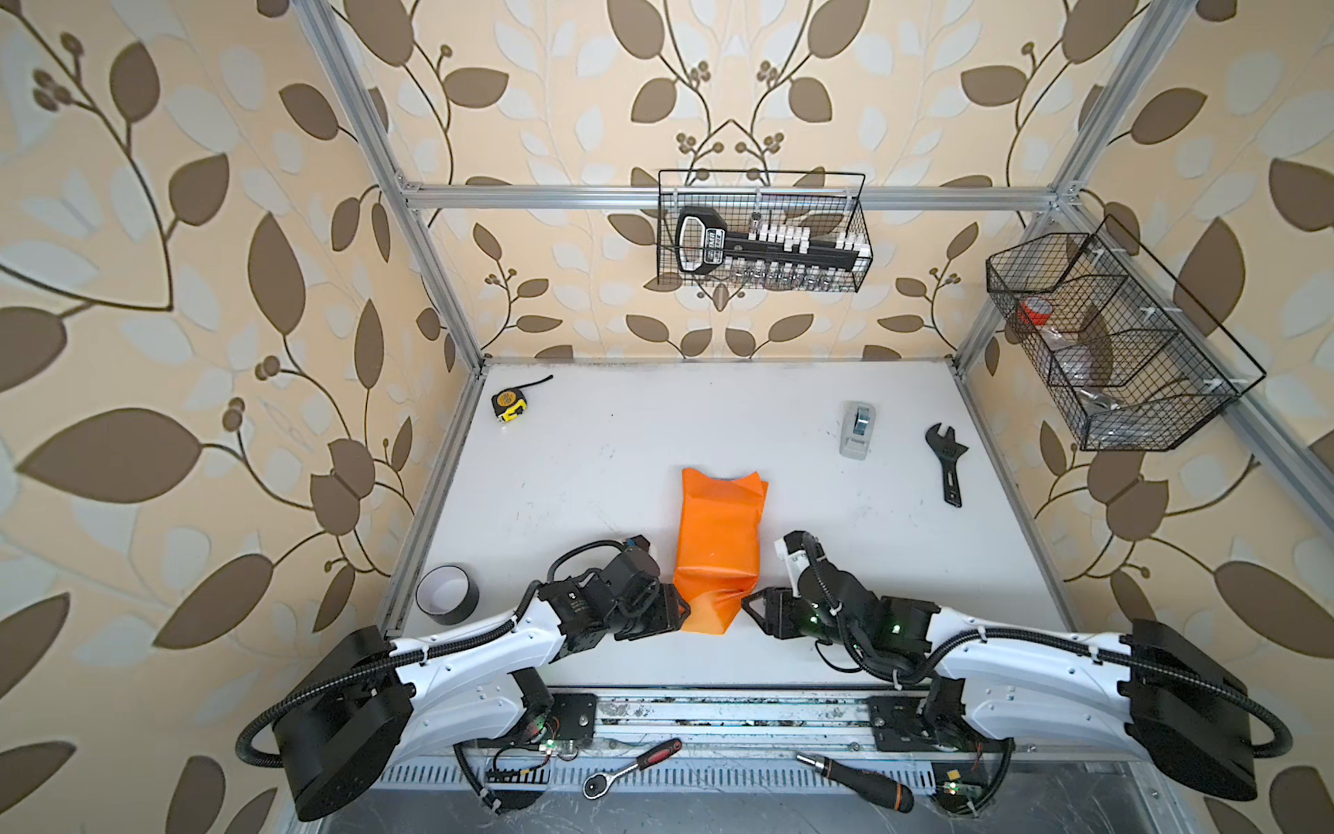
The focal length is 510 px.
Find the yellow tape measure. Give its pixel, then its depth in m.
(507, 404), 1.103 m
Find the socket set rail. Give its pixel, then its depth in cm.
(704, 246), 86.1 cm
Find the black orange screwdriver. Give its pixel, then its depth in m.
(884, 792), 0.681 m
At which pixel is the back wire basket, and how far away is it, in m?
(717, 230), 0.832 m
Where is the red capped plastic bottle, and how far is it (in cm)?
(1036, 310), 89.0 cm
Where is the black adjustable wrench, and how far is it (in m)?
(946, 445), 1.058 m
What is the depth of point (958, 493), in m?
0.993
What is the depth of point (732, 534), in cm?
87.3
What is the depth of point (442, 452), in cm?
113.1
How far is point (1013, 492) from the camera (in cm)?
105.5
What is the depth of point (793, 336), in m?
1.213
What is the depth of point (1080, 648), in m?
0.477
